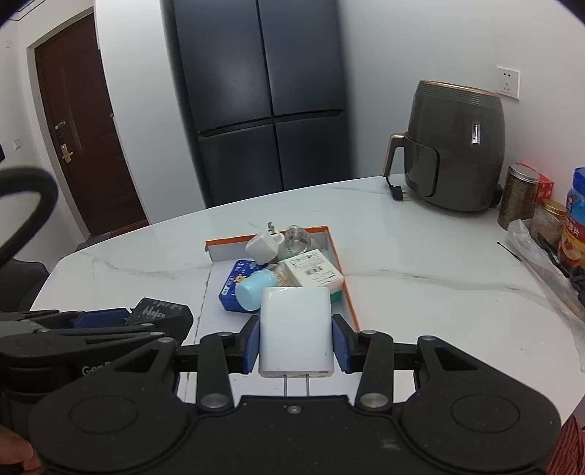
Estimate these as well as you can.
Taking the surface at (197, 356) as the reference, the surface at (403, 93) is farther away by 81.1 centimeters.
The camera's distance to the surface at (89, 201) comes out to 199.2 centimeters.
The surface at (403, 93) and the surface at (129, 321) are 116.0 centimeters apart.
